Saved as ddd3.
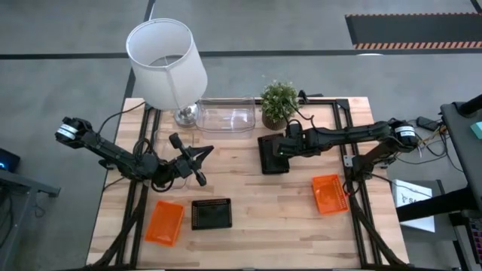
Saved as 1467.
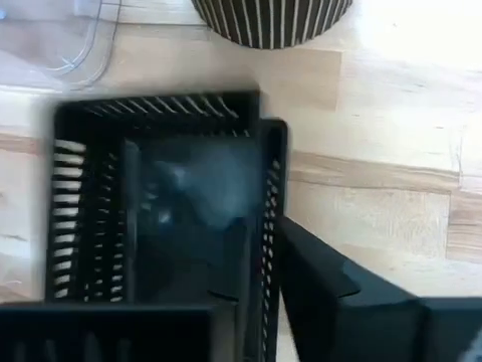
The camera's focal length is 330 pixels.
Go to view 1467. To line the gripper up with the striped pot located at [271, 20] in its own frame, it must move 77 mm up.
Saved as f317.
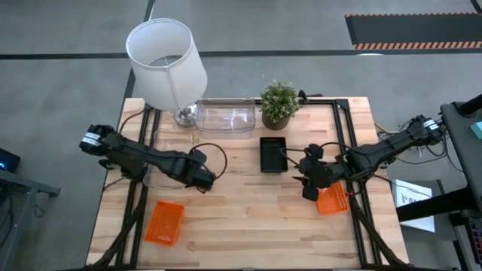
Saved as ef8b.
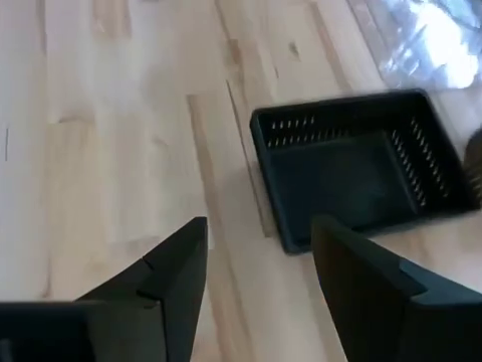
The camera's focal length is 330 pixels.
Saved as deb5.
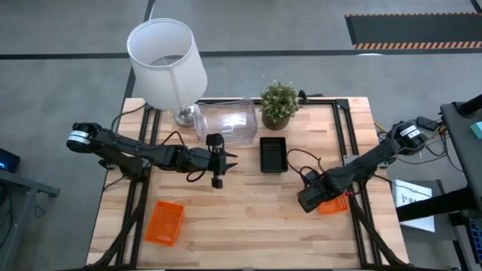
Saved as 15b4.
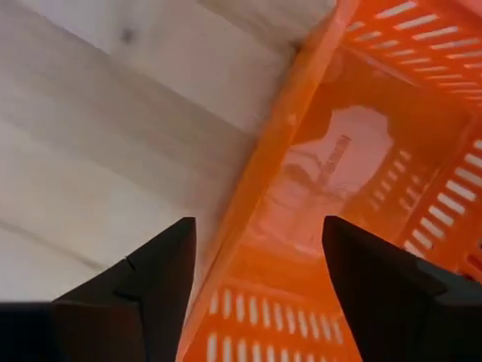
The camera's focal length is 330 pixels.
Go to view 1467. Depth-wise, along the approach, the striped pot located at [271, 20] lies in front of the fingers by 124 mm.
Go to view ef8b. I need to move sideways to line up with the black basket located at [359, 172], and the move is 100 mm to the right.
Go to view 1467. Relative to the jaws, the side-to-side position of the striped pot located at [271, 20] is 10 mm to the right.
